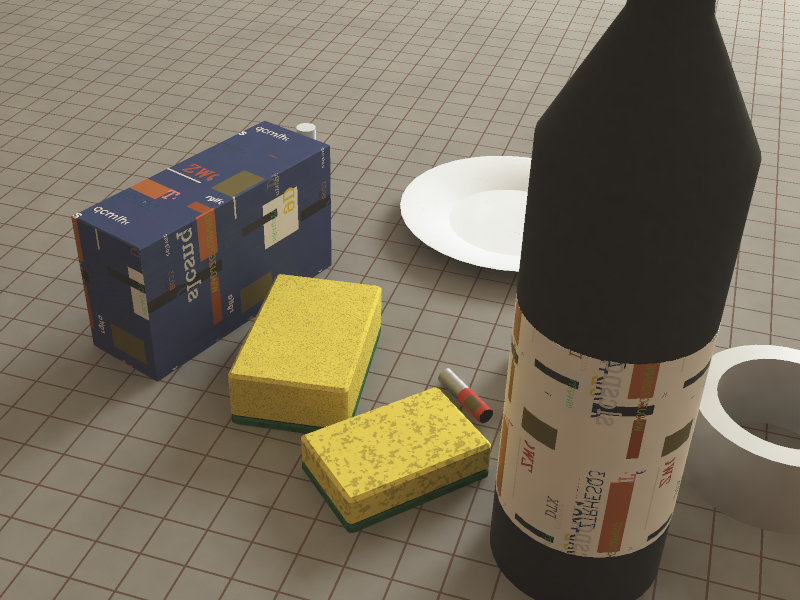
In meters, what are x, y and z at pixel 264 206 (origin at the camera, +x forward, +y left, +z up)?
(0.669, 0.086, 0.059)

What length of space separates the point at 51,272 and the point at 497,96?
46.3 cm

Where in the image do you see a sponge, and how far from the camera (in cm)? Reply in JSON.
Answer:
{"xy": [394, 458], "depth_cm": 56.2}

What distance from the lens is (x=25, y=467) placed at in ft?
1.917

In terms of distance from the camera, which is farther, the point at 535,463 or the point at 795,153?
the point at 795,153

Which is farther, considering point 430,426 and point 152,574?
point 430,426

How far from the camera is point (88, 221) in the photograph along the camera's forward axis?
61.3 cm

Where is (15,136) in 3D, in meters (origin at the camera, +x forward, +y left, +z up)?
(0.910, 0.332, 0.141)

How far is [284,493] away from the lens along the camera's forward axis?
573mm

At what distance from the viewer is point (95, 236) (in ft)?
2.010

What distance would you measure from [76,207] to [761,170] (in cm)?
56.4

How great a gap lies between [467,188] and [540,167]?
43.4cm

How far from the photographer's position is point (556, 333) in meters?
0.432

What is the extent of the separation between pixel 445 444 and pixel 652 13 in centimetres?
27.6

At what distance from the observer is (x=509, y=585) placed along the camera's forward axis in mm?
526

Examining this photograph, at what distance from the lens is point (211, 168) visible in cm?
67.0

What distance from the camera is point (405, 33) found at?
1.131m
